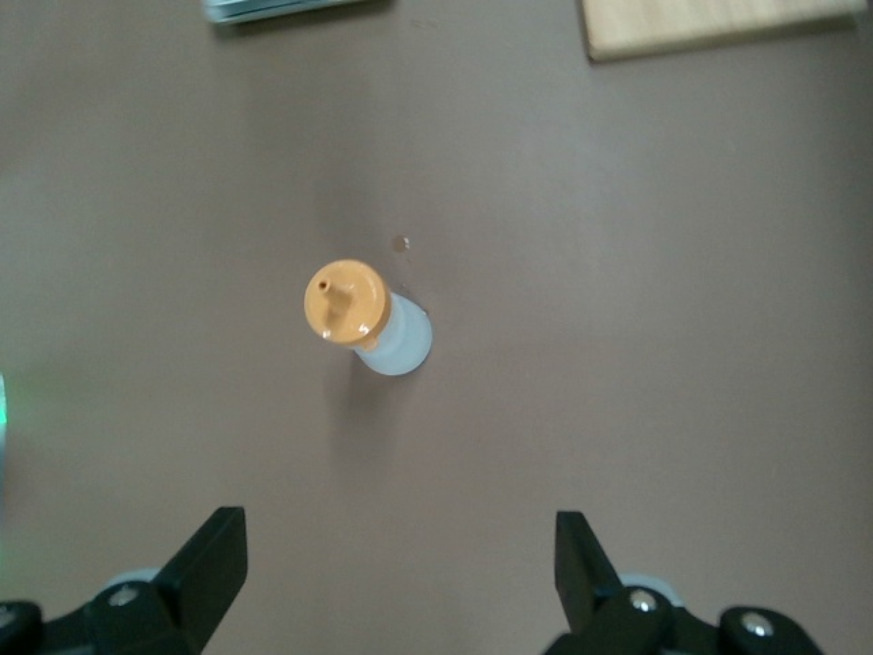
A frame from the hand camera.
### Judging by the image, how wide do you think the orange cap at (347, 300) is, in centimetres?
5.2 cm

